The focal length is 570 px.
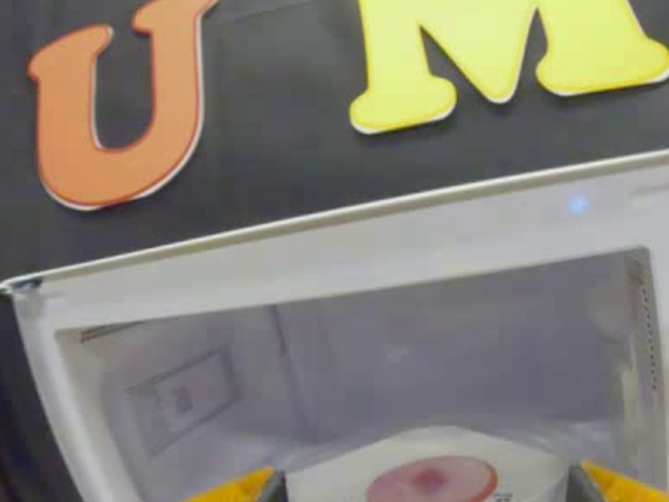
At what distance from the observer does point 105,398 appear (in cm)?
29.2

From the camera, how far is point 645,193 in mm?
160

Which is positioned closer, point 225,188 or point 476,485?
point 476,485

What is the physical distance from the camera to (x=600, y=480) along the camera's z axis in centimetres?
12.5

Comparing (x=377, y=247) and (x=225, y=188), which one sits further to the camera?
(x=225, y=188)

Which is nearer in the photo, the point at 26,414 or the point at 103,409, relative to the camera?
the point at 26,414

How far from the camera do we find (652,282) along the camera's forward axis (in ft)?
0.55

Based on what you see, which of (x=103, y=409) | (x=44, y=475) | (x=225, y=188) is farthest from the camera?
(x=225, y=188)

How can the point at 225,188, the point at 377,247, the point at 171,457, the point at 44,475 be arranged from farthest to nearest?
the point at 225,188
the point at 171,457
the point at 44,475
the point at 377,247

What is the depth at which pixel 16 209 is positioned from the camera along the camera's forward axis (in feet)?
2.23

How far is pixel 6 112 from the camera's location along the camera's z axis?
2.226 feet

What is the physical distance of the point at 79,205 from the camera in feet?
2.17

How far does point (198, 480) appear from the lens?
14.30 inches

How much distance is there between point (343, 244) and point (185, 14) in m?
0.57

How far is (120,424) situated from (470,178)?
406 millimetres

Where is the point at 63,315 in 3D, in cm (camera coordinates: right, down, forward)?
(-13.9, 3.6, 25.9)

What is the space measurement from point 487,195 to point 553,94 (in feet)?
1.34

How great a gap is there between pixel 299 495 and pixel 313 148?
15.40 inches

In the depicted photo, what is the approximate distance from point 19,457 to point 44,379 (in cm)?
5.0

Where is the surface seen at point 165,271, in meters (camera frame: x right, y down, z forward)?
(-0.072, 0.010, 0.232)

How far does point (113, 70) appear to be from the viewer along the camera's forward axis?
2.135ft

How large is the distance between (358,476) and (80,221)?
1.671 feet

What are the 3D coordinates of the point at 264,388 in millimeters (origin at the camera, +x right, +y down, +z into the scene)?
(-66, 142, 499)
